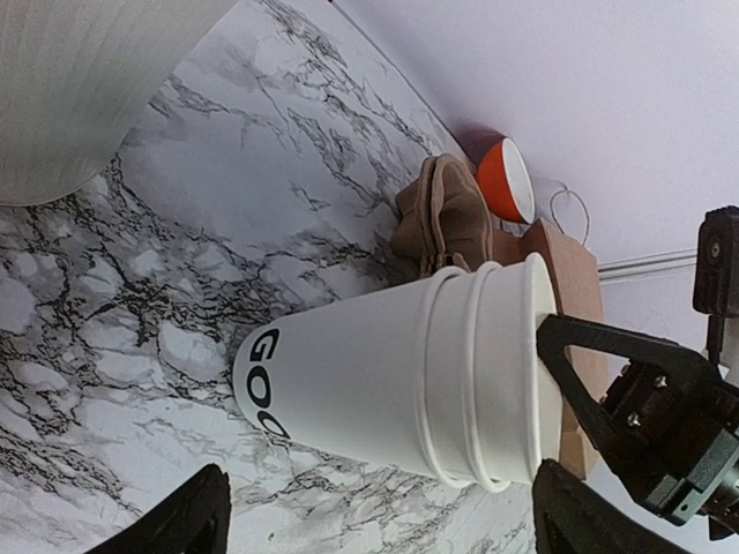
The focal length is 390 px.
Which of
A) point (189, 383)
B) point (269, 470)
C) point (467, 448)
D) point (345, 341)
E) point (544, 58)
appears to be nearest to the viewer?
point (467, 448)

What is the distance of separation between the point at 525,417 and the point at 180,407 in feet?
0.494

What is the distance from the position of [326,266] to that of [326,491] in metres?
0.148

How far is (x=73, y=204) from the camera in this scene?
0.134 metres

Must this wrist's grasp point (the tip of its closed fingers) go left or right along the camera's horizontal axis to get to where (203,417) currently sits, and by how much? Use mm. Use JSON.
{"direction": "left", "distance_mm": 86}

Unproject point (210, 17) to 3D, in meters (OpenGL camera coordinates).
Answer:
(-0.041, 0.066, -0.075)

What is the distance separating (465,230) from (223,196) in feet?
0.741

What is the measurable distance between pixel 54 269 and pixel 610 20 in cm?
49.9

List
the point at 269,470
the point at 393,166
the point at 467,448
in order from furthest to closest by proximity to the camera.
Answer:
the point at 393,166
the point at 269,470
the point at 467,448

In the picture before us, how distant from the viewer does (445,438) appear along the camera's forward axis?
0.116 m

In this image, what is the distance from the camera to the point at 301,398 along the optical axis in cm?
15.1

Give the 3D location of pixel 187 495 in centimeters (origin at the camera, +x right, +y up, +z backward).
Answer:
(-4.3, -4.8, -7.3)

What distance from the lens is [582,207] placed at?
0.604m

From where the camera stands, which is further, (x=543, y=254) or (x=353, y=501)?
(x=543, y=254)

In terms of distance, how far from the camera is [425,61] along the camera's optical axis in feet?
1.310

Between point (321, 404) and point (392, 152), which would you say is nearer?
point (321, 404)

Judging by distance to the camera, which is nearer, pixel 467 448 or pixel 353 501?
pixel 467 448

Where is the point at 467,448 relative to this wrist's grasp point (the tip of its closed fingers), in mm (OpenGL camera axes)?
(27, 2, -19)

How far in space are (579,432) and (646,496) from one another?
0.891ft

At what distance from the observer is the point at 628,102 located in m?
0.387

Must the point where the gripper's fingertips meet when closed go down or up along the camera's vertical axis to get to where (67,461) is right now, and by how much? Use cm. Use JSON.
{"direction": "down", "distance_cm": 2.0}

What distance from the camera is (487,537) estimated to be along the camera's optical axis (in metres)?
0.399

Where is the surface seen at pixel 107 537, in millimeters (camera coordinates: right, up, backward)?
(-119, -111, -119)

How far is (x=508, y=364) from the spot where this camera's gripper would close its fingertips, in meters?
0.049

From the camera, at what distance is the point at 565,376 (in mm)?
161

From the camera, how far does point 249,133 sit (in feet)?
0.718

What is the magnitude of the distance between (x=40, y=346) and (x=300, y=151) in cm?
19.7
